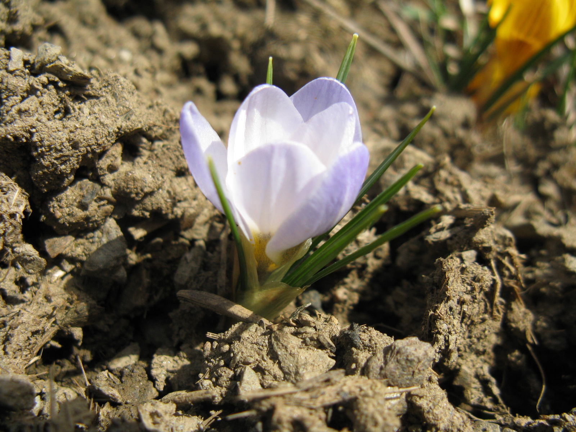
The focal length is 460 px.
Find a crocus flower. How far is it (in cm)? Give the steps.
Location: (282, 166)
Edge pixels: (233, 212), (351, 95)
Apparent size = √((351 - 233)² + (212 - 95)²) = 166 px
Real size ≈ 3.8 cm
Distance = focal length × real size / apparent size = 460 × 3.8 / 166 = 10.5 cm
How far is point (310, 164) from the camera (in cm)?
9.7
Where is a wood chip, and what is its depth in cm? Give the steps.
Location: (221, 306)
Edge pixels: (178, 291), (270, 323)
Apparent size = √((270 - 178)² + (323 - 291)²) = 97 px
Real size ≈ 2.6 cm
Distance = focal length × real size / apparent size = 460 × 2.6 / 97 = 12.3 cm
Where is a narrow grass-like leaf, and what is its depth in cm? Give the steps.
Location: (358, 217)
Edge pixels: (283, 279), (422, 165)
Apparent size = √((422 - 283)² + (279 - 165)²) = 180 px
Real size ≈ 4.1 cm
Distance = focal length × real size / apparent size = 460 × 4.1 / 180 = 10.5 cm
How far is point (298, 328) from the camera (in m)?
0.119
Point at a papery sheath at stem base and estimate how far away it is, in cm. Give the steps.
Location: (268, 278)
Edge pixels: (262, 315), (269, 237)
Apparent size = √((269 - 262)² + (315 - 237)²) = 78 px
Real size ≈ 2.0 cm
Distance = focal length × real size / apparent size = 460 × 2.0 / 78 = 11.8 cm
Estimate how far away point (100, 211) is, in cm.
13.1
